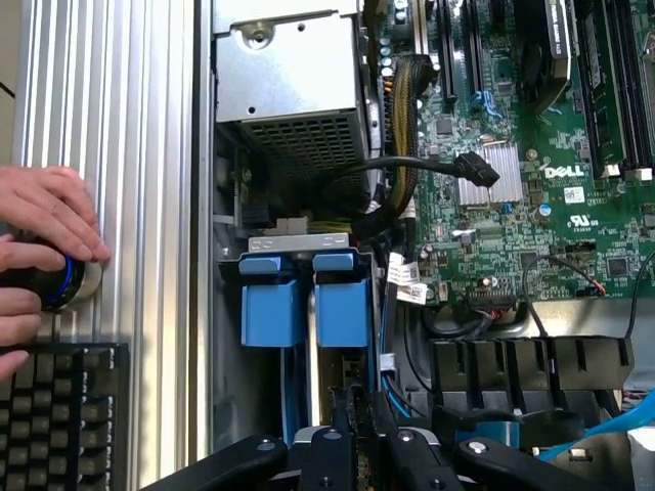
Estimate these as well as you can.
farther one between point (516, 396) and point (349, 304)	point (516, 396)
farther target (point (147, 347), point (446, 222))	point (147, 347)
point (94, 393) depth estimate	32.6 centimeters
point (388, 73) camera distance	31.7 centimeters
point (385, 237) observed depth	28.9 centimeters
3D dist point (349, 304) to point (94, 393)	27.0 centimeters
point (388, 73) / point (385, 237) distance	13.4 centimeters
